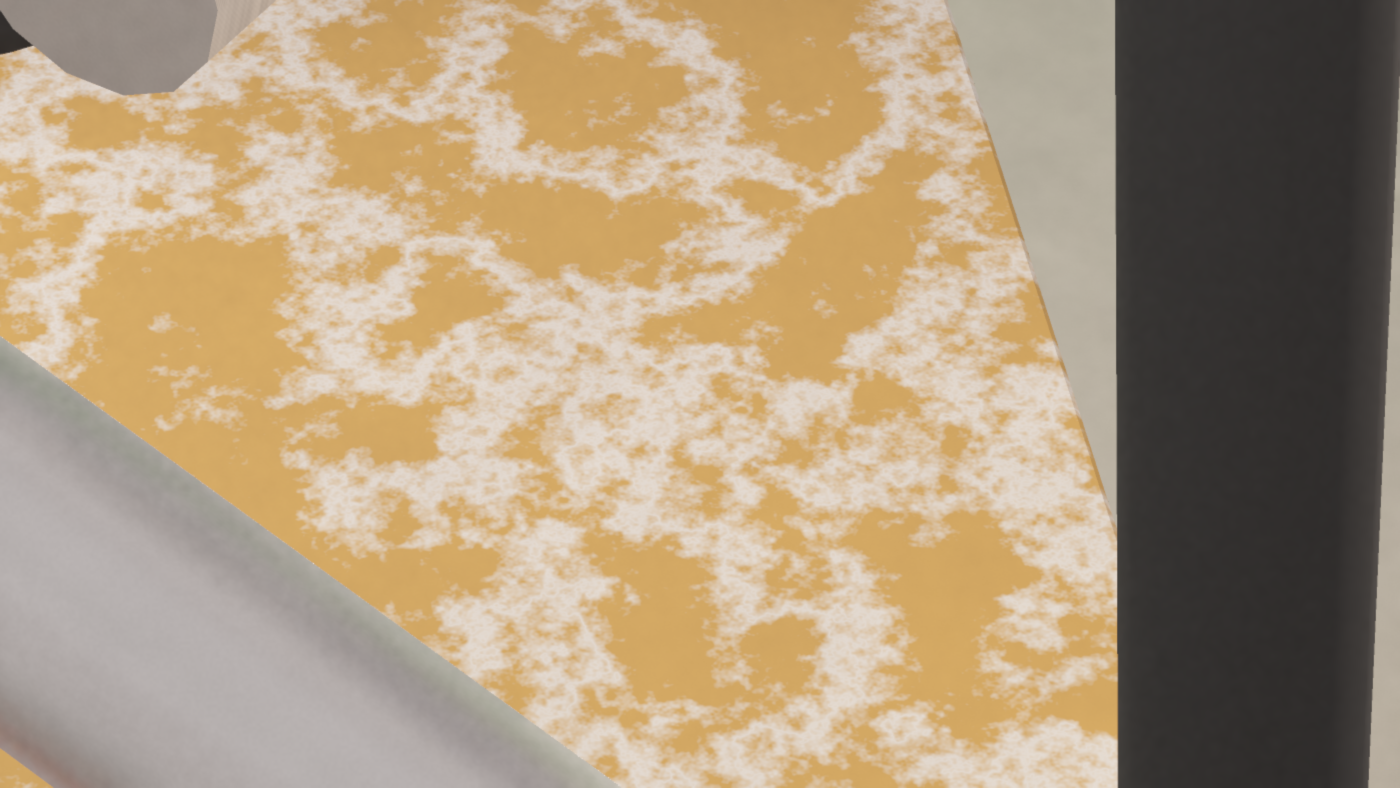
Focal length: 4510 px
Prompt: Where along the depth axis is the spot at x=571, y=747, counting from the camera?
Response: 5 feet

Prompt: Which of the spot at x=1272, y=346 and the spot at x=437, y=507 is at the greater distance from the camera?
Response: The spot at x=437, y=507

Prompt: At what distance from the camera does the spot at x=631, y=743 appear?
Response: 5 feet

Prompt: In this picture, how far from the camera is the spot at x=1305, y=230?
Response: 3 feet

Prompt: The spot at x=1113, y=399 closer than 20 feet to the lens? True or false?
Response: True

